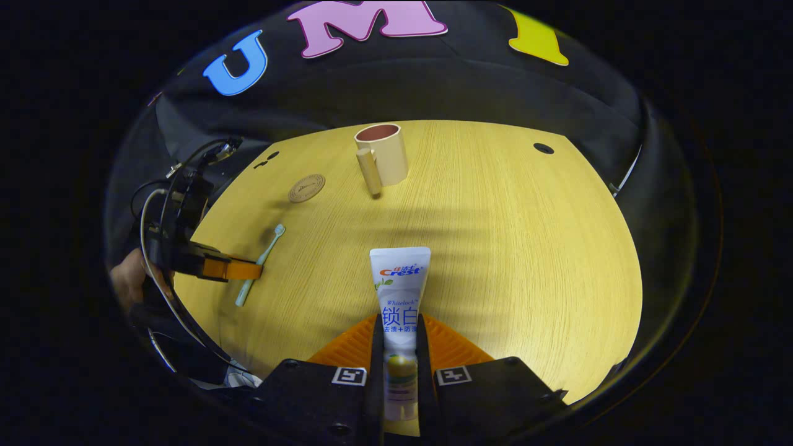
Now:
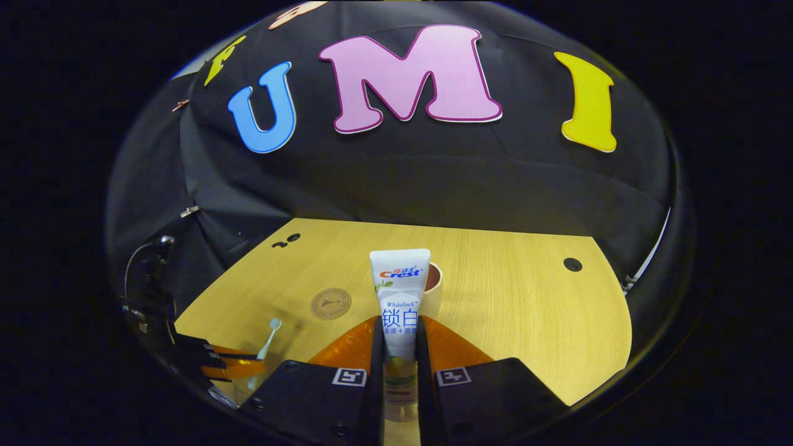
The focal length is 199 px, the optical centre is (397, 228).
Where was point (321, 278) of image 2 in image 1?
[299, 176]
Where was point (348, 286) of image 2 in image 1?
[322, 171]
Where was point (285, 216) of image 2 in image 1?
[264, 144]
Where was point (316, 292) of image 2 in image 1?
[293, 184]
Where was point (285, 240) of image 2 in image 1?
[265, 159]
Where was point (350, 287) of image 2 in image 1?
[324, 171]
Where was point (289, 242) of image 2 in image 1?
[269, 159]
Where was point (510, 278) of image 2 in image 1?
[474, 154]
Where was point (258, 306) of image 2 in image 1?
[244, 216]
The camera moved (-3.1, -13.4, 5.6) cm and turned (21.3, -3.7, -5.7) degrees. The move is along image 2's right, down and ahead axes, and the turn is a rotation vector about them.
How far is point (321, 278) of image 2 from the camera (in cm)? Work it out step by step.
Match in image 1: (299, 176)
Lens distortion: too large to triangulate
Depth by eye ≈ 44.3 cm
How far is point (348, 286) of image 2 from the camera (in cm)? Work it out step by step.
Match in image 1: (322, 171)
Lens distortion: too large to triangulate
Depth by eye ≈ 41.1 cm
